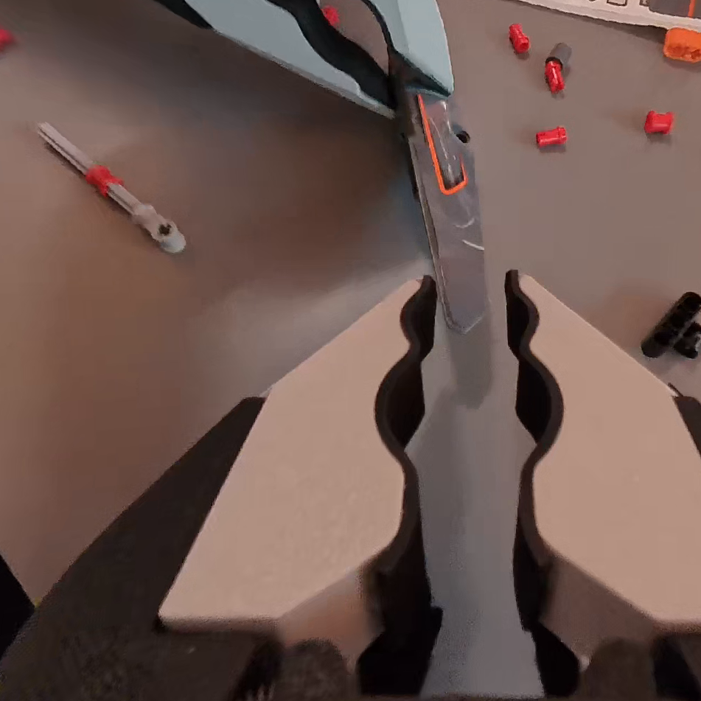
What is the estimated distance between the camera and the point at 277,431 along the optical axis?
91mm

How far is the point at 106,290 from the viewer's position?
0.646 ft

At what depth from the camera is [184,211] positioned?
0.668 feet

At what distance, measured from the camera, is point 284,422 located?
0.303 ft

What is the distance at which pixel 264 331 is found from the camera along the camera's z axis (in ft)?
0.61

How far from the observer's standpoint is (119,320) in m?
0.19

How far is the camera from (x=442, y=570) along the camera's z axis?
0.16m

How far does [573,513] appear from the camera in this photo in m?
0.07

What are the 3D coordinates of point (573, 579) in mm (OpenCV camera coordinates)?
(26, 27, 65)

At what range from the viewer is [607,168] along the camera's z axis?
0.19m
